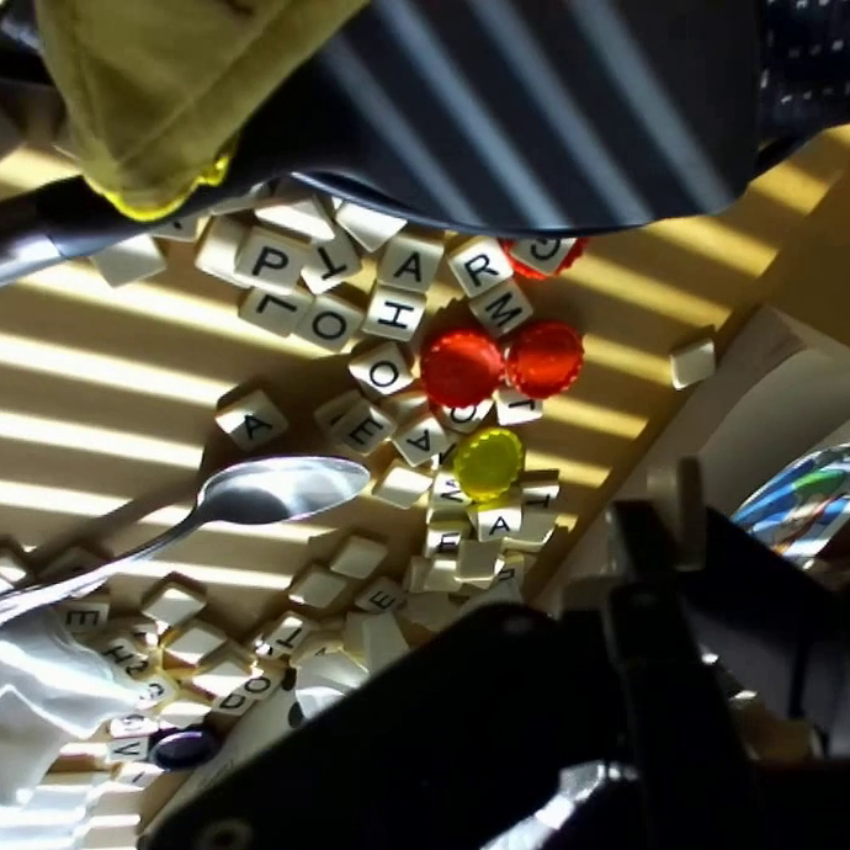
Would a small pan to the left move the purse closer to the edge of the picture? No
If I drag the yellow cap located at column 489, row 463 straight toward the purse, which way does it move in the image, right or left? Left
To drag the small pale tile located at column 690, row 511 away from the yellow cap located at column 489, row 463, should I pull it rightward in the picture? Yes
